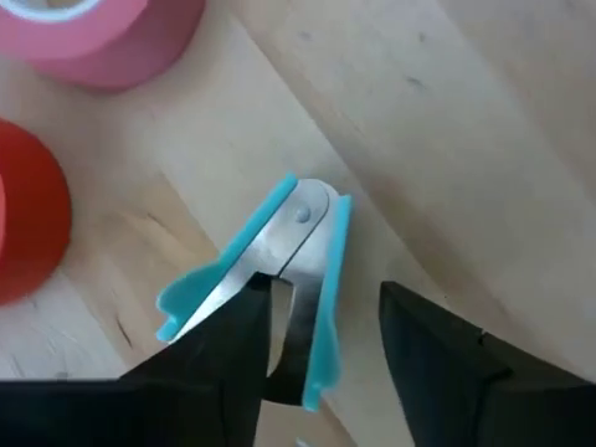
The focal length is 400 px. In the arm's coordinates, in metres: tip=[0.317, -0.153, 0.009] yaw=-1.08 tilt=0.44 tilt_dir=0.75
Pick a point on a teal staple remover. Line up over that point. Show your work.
Teal staple remover: pixel (287, 247)
Where the gripper would land: (326, 298)
Offset right in the picture ≈ -0.009 m
Offset up in the picture ≈ 0.014 m
Picture right, in the arm's axes = (cos(yaw), sin(yaw)) = (cos(-1.08), sin(-1.08)) = (0.471, -0.882)
Picture up, in the arm's axes = (-sin(yaw), cos(yaw)) = (0.882, 0.471)
Move = offset right * picture right + offset up * picture up = -0.009 * (0.471, -0.882) + 0.014 * (0.882, 0.471) = (0.008, 0.015) m
New position = tip + move = (0.317, -0.153) + (0.008, 0.015) = (0.325, -0.138) m
Length of the move = sqrt(0.008^2 + 0.015^2) = 0.017 m
Lined up to begin with (within 0.02 m)? 0.017 < 0.02, so yes
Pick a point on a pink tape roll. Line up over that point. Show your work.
Pink tape roll: pixel (102, 44)
Where the gripper would land: (326, 298)
Offset right in the picture ≈ -0.052 m
Offset up in the picture ≈ 0.063 m
Picture right, in the arm's axes = (cos(yaw), sin(yaw)) = (cos(-1.08), sin(-1.08)) = (0.471, -0.882)
Picture up, in the arm's axes = (-sin(yaw), cos(yaw)) = (0.882, 0.471)
Move = offset right * picture right + offset up * picture up = -0.052 * (0.471, -0.882) + 0.063 * (0.882, 0.471) = (0.031, 0.076) m
New position = tip + move = (0.317, -0.153) + (0.031, 0.076) = (0.348, -0.077) m
Length of the move = sqrt(0.031^2 + 0.076^2) = 0.082 m
Lined up to begin with (within 0.02 m)? 0.082 >= 0.02, so no
